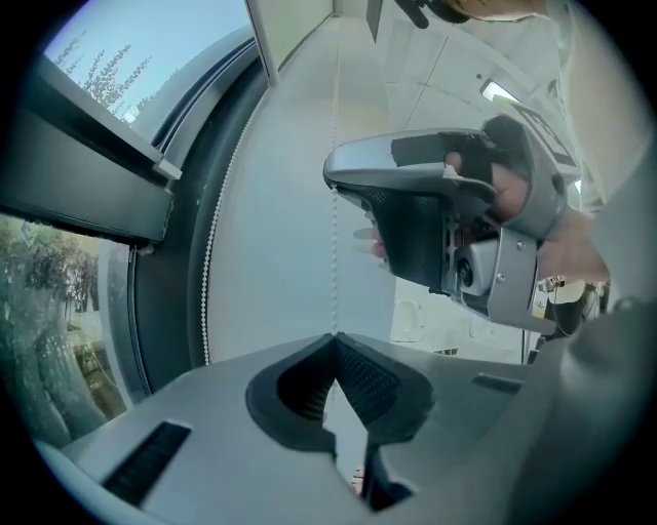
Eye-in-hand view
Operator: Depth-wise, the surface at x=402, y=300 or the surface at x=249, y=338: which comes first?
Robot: surface at x=249, y=338
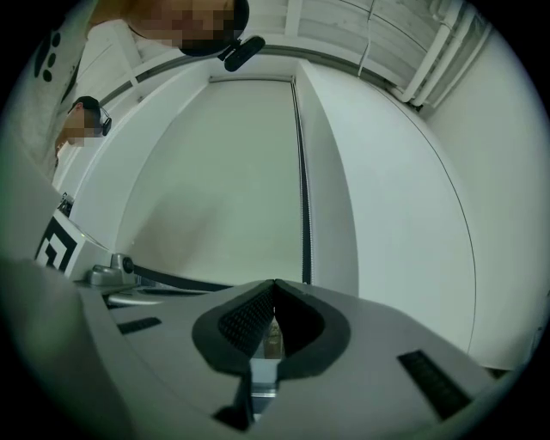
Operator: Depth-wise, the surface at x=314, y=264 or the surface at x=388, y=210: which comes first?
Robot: surface at x=388, y=210
